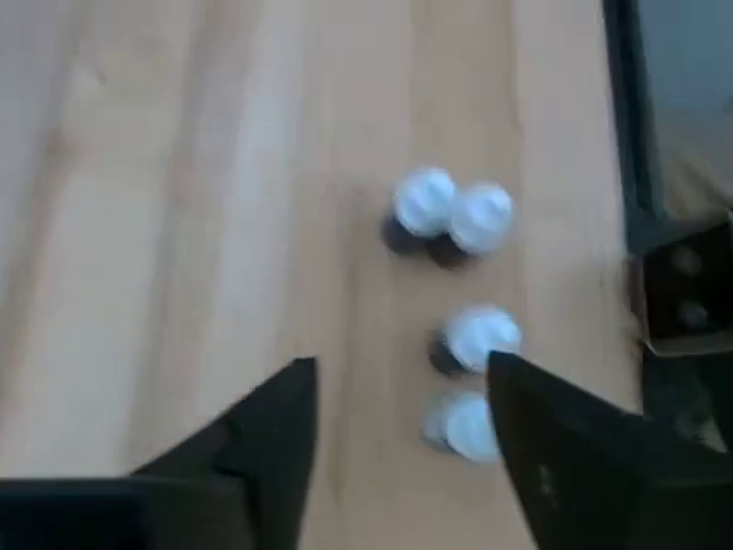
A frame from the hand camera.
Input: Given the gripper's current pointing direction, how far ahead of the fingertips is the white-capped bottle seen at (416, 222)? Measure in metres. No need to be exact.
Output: 0.06 m
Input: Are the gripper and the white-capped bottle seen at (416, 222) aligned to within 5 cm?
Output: yes
